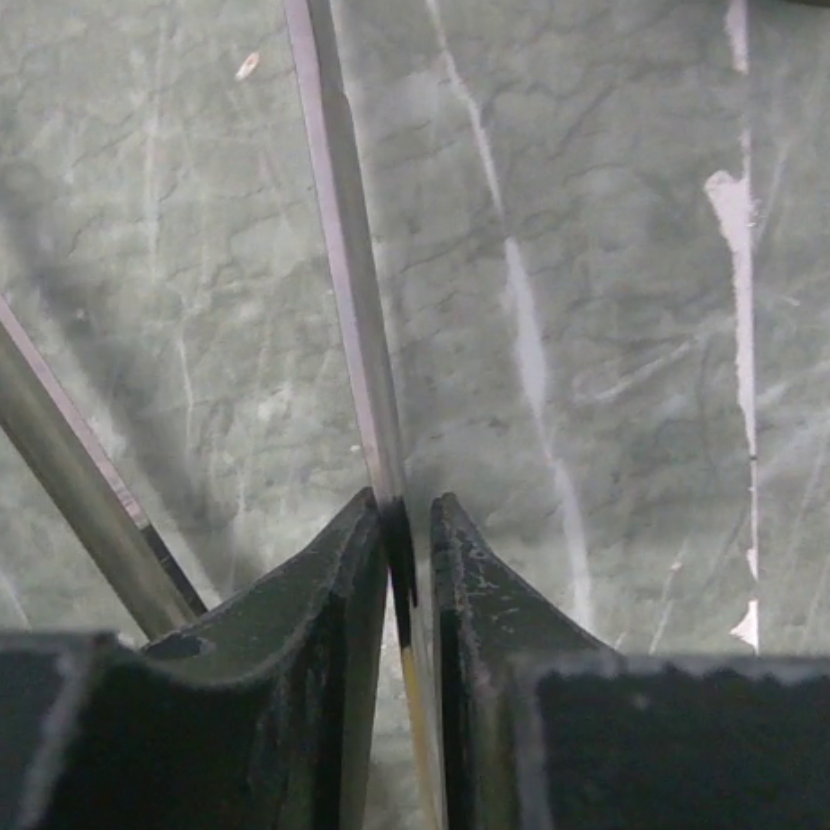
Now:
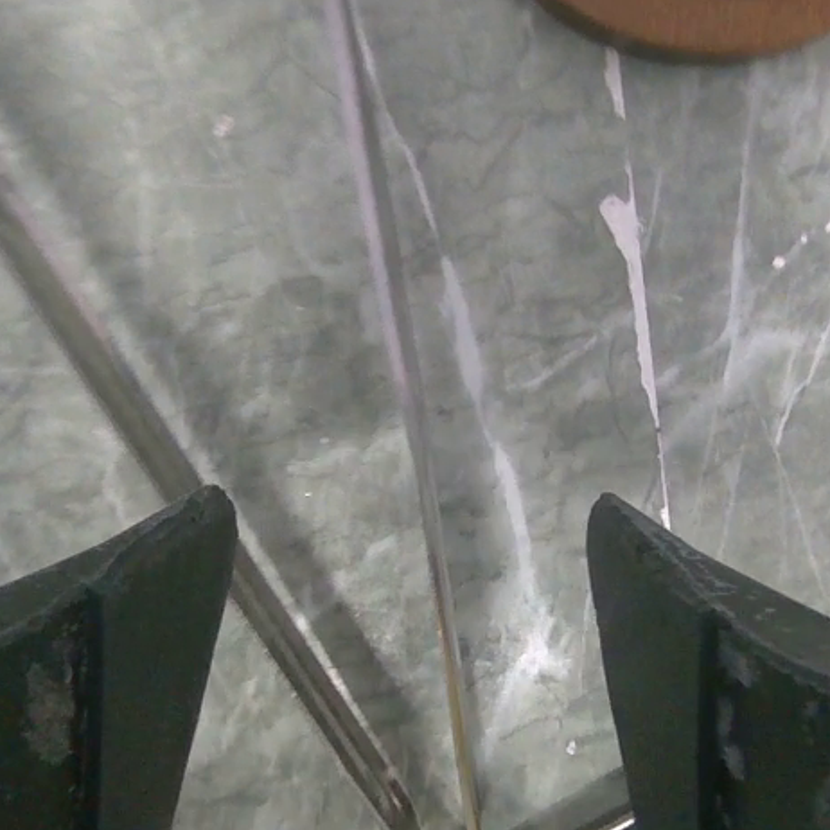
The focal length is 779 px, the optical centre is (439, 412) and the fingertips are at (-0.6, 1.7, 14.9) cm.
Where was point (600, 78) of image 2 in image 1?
[720, 20]
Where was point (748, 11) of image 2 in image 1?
out of view
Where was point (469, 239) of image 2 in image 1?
[541, 218]
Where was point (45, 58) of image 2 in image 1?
out of view
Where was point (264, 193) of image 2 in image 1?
[294, 150]
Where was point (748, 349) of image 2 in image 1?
out of view
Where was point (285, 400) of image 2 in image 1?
[311, 399]
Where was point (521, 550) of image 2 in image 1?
[579, 586]
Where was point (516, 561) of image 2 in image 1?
[572, 597]
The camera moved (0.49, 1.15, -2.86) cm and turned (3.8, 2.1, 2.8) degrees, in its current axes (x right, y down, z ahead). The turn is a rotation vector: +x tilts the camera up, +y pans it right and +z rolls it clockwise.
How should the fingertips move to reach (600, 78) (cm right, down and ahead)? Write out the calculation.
Same point in image 1: (720, 20)
Lens distortion: small
Corrected for the turn = (720, 20) rotated by (-3.8, -2.1, -2.8) degrees = (663, 75)
Shift in x = 663 - 600 = 63 px
Pixels from centre = 663 - 439 = 224 px
Depth = (focal length * move right - pixels from centre * move ahead) / shift = (779 * 0.49 - 224 * (-2.86)) / 63 = (381.71 - (-640.64)) / 63 = 1022.35 / 63 = 16.2 cm
Right of the camera = (x - centre x) * depth / focal length = (600 - 439) * 16.2 / 779 = 3.3 cm
Down from the camera = (y - centre y) * depth / focal length = (78 - 412) * 16.2 / 779 = -6.9 cm
From the fingertips = (right, down, depth) - fingertips = (3.3, -6.9, 16.2) - (-0.6, 1.7, 14.9) = (3.9, -8.6, 1.3) cm
Would closing now pinch that exact spot? no
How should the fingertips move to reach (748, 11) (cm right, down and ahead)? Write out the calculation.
Same point in image 1: out of view, so can't triangulate
Estimated depth ~ 15.2 cm
Right of the camera = (x - centre x) * depth / focal length = (748 - 439) * 15.2 / 779 = 6.0 cm
Down from the camera = (y - centre y) * depth / focal length = (11 - 412) * 15.2 / 779 = -7.8 cm
From the fingertips = (right, down, depth) - fingertips = (6.0, -7.8, 15.2) - (-0.6, 1.7, 14.9) = (6.6, -9.5, 0.3) cm
Would closing now pinch that exact spot? no
